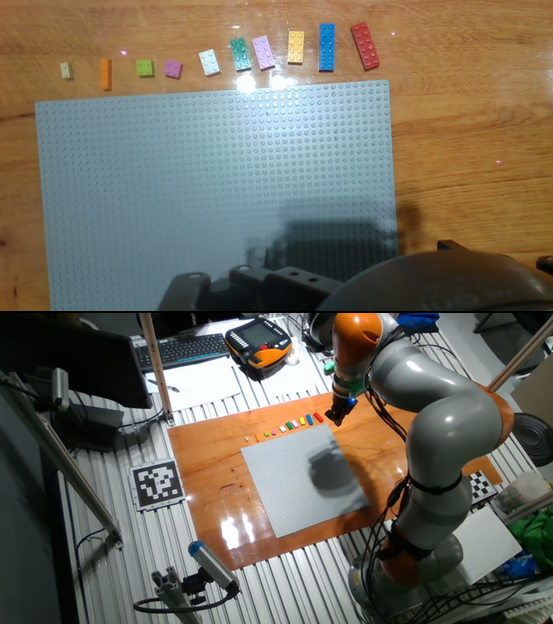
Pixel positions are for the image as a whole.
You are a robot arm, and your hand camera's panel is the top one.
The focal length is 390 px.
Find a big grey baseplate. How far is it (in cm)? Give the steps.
Location: (216, 173)
Edge pixels: (43, 209), (394, 187)
Size in pixels = √((394 - 43)² + (209 - 187)²) = 352 px
Physical size ≈ 38.4 cm
Distance from the camera = focal length · physical size / size in pixels = 390 · 38.4 / 352 = 42.5 cm
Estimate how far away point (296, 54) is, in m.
0.418
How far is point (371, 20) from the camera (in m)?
0.424
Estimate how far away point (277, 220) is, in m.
0.427
